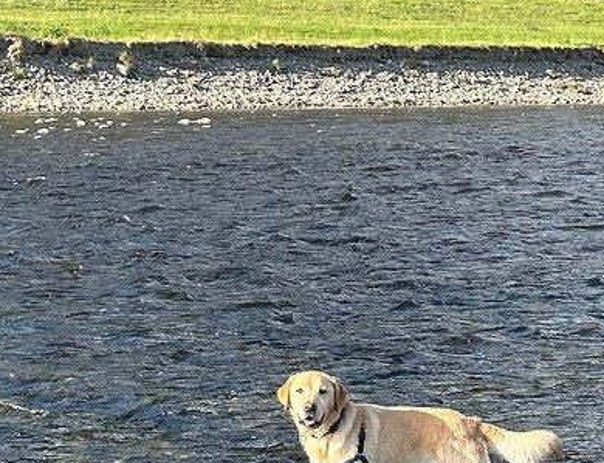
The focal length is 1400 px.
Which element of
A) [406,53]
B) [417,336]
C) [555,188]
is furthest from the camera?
[406,53]

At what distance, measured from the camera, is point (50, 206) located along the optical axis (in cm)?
2220

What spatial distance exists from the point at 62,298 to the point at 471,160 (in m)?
15.8

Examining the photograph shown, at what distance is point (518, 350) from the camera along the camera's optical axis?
515 inches

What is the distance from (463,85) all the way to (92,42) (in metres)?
12.3

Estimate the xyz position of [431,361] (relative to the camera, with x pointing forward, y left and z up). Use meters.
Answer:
(12.74, -1.18, -1.19)

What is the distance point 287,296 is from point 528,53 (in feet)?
127

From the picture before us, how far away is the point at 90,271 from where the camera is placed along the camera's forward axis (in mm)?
16837

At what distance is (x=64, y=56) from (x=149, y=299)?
29329 millimetres

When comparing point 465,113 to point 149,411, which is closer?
point 149,411

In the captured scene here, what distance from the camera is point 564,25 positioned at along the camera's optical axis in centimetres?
6506

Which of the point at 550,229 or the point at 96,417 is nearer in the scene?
the point at 96,417

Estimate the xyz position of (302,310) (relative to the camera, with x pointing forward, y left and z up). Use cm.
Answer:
(1495, -1, -84)

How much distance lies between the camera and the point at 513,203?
23.3 metres

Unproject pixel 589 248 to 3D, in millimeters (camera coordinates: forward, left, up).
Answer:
(18674, -3854, -229)

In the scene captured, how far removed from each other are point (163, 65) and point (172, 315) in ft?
99.0

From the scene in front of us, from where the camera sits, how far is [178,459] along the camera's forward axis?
10.00 metres

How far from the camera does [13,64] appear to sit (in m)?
41.9

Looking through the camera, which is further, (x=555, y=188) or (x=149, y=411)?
(x=555, y=188)

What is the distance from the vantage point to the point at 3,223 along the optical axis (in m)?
20.5

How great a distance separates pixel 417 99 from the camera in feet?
144

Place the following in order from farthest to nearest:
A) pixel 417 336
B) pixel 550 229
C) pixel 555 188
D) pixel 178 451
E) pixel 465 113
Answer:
1. pixel 465 113
2. pixel 555 188
3. pixel 550 229
4. pixel 417 336
5. pixel 178 451

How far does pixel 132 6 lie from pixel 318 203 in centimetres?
3499
